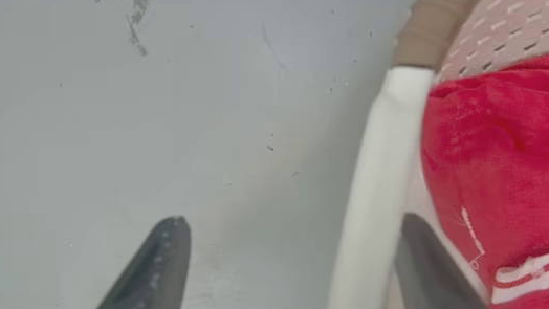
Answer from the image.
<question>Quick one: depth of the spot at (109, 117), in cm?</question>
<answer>28.6 cm</answer>
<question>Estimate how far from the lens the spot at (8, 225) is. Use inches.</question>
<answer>11.4 in</answer>
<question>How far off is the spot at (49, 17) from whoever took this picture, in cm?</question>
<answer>29.2 cm</answer>
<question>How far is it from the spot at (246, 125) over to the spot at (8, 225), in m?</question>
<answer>0.144 m</answer>
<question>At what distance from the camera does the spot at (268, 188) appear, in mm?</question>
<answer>272 mm</answer>
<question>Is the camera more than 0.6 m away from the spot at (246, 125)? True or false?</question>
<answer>false</answer>
